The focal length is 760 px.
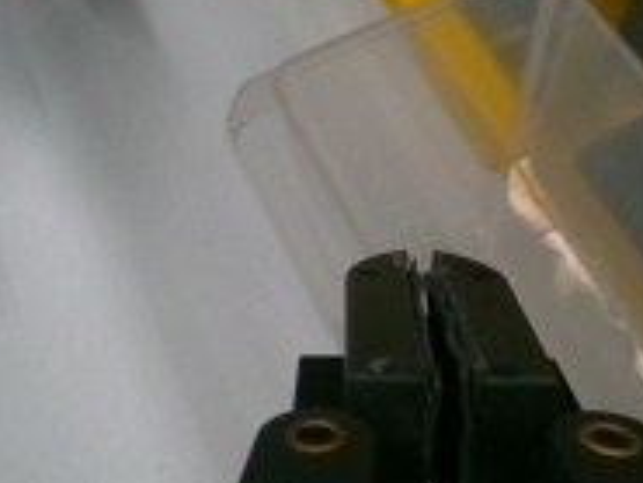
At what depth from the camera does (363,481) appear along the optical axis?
6.2 cm

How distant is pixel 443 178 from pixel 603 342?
0.075 metres

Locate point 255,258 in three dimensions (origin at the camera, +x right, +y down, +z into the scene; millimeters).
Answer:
(-22, 6, 252)

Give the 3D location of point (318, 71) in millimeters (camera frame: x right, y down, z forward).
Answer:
(-1, -35, 156)

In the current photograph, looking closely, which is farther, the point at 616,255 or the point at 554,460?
the point at 616,255

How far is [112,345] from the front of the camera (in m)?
0.242

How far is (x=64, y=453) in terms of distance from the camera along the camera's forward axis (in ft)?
0.748

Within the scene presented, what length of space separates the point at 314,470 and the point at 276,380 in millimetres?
171

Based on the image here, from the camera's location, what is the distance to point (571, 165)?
0.203 meters

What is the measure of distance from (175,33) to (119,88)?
0.032m

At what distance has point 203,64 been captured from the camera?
0.290 meters

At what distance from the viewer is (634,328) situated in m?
0.226

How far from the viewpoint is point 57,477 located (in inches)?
8.86

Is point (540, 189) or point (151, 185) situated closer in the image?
point (540, 189)

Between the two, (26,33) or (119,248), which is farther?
(26,33)

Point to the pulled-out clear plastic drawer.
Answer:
(582,258)

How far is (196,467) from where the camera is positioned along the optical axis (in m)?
0.223

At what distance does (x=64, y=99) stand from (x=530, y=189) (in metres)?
0.174
